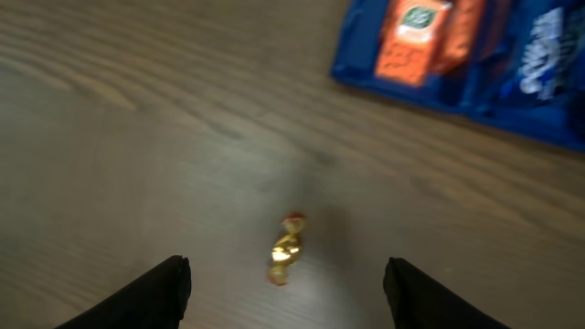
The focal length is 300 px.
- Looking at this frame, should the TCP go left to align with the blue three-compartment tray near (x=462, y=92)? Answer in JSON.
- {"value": false}
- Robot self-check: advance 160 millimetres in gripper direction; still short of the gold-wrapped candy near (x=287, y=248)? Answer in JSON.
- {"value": false}
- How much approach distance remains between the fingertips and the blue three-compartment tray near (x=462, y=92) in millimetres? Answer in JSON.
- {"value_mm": 134}
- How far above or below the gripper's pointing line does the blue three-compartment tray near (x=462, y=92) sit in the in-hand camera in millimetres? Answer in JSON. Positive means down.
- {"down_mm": -22}
